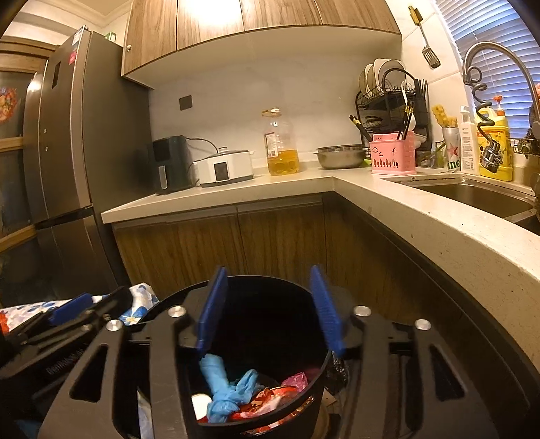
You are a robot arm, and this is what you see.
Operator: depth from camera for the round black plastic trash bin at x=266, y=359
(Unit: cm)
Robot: Depth: 32.7 centimetres.
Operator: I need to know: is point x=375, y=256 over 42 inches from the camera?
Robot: Nope.
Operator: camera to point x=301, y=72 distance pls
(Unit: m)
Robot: The camera is 1.070 metres from point x=301, y=72.
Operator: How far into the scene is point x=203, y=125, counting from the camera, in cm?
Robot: I'd say 118.3 centimetres.
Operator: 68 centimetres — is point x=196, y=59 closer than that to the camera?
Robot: Nope.
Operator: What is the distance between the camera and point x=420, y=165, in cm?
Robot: That's 74.9 centimetres.
